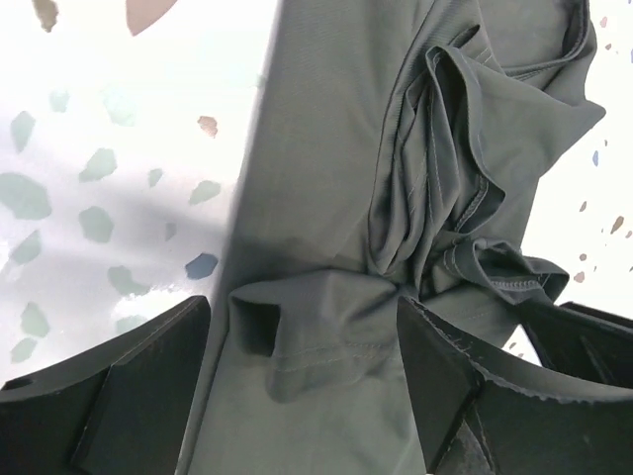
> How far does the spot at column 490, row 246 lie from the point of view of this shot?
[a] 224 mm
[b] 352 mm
[a]
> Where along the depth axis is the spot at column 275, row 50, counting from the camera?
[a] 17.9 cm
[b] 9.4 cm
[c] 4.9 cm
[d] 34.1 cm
[a]
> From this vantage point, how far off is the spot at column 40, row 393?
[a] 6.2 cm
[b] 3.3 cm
[a]
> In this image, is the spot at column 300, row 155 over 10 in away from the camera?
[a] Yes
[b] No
[b]
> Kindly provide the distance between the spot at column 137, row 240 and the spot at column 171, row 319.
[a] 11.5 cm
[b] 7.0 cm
[b]
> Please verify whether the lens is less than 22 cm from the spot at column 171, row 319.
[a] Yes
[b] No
[a]
